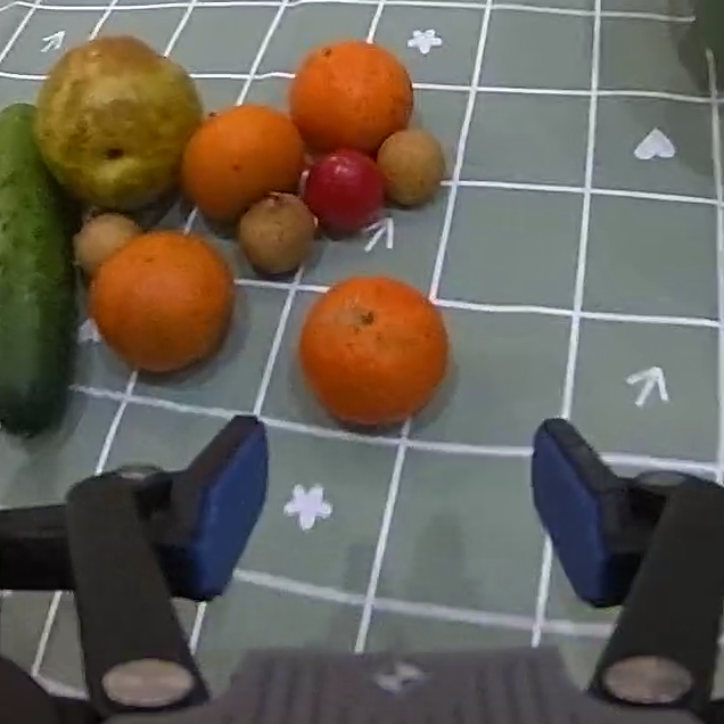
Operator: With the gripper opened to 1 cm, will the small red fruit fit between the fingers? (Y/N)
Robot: N
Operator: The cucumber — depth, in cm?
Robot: Its depth is about 28.2 cm.
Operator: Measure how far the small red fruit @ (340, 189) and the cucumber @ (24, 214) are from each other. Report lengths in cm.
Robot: It comes to 11.4 cm.
